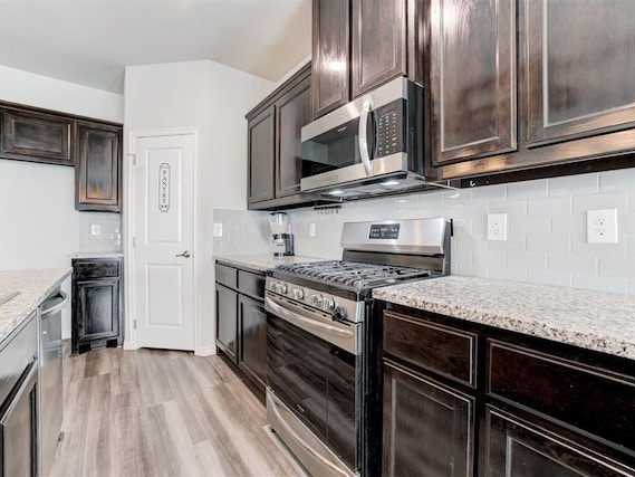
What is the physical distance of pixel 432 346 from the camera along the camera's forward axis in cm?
100

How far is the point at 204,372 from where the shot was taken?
2620 millimetres

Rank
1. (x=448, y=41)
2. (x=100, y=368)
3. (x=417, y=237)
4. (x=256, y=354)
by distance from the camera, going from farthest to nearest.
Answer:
(x=100, y=368), (x=256, y=354), (x=417, y=237), (x=448, y=41)

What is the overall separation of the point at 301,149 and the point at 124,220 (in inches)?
83.9

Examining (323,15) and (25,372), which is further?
(323,15)

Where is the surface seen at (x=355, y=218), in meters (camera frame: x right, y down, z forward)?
(0.27, -0.14, 2.24)

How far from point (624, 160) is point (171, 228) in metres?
3.14

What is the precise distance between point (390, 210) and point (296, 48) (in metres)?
1.83

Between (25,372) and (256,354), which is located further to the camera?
(256,354)

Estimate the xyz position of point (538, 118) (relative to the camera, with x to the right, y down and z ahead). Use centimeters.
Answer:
(72, -39, 103)

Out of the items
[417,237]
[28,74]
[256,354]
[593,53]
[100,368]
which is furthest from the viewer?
[28,74]

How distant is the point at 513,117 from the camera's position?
109 centimetres

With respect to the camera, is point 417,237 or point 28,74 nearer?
point 417,237

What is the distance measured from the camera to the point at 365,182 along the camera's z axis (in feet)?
5.27

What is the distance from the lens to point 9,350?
0.89 meters

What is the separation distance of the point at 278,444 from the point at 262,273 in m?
0.96

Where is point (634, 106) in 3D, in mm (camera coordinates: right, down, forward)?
(855, -355, 848)

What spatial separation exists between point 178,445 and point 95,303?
1.99m

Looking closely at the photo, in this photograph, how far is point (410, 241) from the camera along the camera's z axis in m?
1.69

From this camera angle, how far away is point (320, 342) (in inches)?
55.8

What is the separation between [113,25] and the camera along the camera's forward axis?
2486 mm

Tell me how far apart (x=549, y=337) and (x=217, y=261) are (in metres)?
2.64

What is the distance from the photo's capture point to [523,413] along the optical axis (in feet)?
2.58
